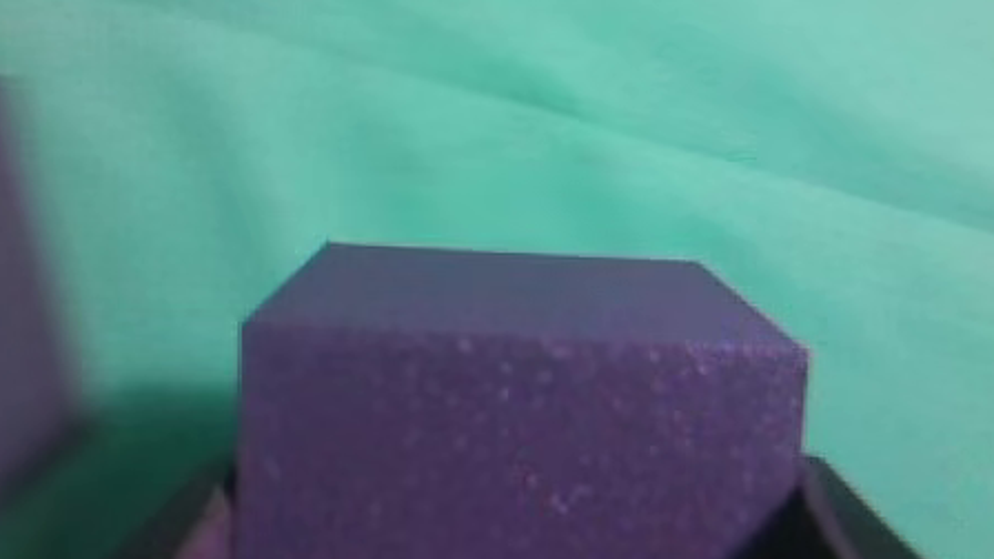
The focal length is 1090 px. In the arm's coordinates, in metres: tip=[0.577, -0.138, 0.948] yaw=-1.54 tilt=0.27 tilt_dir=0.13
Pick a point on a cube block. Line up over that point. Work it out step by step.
Cube block: at (509, 493)
Going straight down, the gripper lands at: (502, 456)
Error right in the image ≈ 0.000 m
Error up in the image ≈ 0.001 m
Image right, in the arm's axes = (cos(yaw), sin(yaw)) = (cos(-1.54), sin(-1.54)) = (0.031, -1.000)
Image up, in the arm's axes = (-sin(yaw), cos(yaw)) = (1.000, 0.031)
Move = error right × image right + error up × image up = 0.000 × (0.031, -1.000) + 0.001 × (1.000, 0.031) = (0.001, 0.000) m
New position = tip + move = (0.577, -0.138) + (0.001, 0.000) = (0.578, -0.138) m
Distance to move = √(0.001² + 0.000²) = 0.001 m
Lined up already (within 0.02 m)? 0.001 < 0.02, so yes
